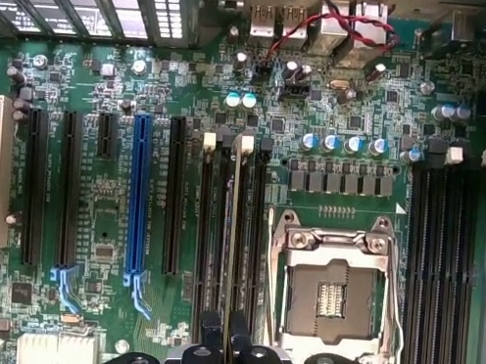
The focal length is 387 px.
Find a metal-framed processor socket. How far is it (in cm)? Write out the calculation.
Position in the image: (333, 289)
Edge pixels: (283, 287), (396, 285)
Size in the image = √((396 - 283)² + (287 - 285)²) = 113 px
Physical size ≈ 6.7 cm
Depth = focal length · physical size / size in the image = 387 · 6.7 / 113 = 22.9 cm
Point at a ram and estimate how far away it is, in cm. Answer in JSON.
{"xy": [233, 238], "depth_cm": 22.0}
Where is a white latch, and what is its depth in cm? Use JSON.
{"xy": [247, 144], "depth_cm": 20.7}
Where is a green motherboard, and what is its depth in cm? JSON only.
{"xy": [125, 92], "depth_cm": 22.6}
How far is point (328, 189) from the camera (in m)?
0.22
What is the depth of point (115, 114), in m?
0.22
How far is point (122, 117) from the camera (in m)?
0.23
